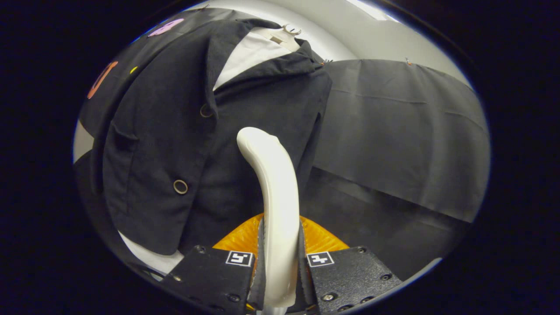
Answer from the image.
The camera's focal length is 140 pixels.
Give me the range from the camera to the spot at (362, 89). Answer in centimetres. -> Approx. 43.8 centimetres.
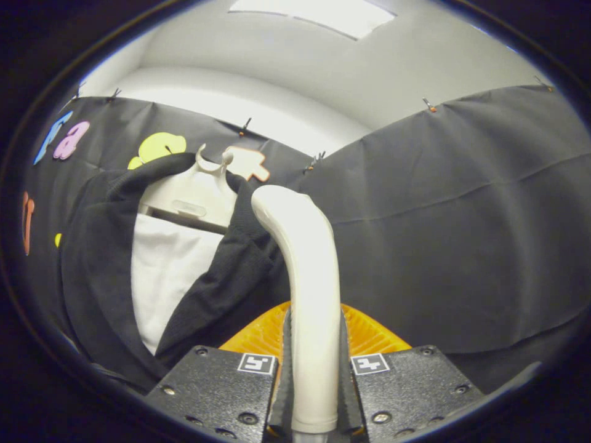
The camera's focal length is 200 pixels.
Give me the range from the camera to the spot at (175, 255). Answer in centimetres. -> Approx. 19.2 centimetres.
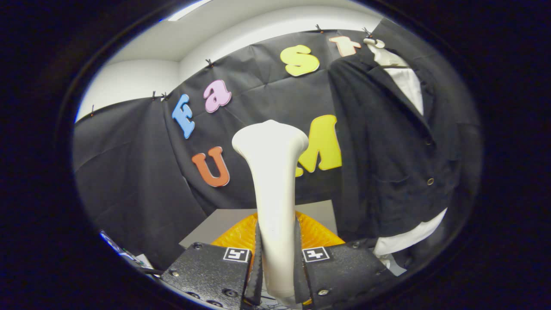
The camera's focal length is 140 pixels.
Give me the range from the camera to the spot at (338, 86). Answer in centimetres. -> Approx. 29.9 centimetres.
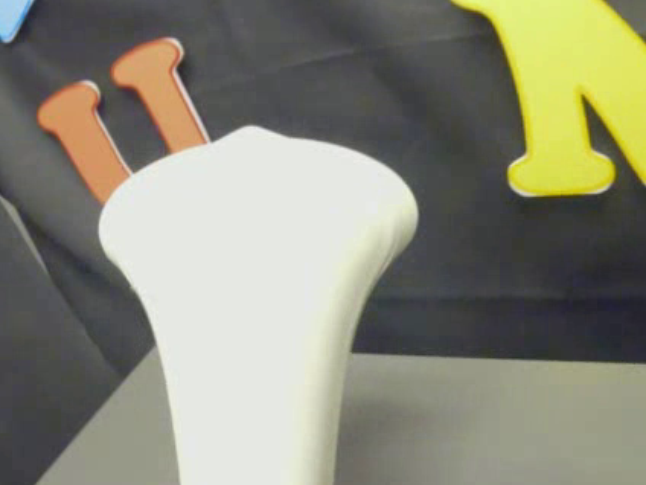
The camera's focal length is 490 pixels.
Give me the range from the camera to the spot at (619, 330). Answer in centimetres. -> Approx. 55.3 centimetres.
